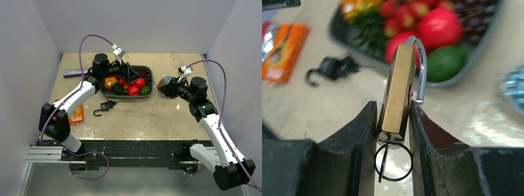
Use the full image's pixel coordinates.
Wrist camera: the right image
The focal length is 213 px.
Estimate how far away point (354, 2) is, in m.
0.442
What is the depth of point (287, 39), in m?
0.604
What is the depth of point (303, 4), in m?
0.677
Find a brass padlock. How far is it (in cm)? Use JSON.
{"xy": [398, 89], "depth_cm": 11.0}
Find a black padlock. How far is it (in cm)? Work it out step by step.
Pixel: (333, 68)
Endpoints: (326, 56), (335, 80)
Span in the image = √((335 - 326)² + (80 - 56)²) = 26 px
True span ≈ 6.2 cm
Distance from the camera = focal length × true span / span in the image = 213 × 6.2 / 26 = 50.8 cm
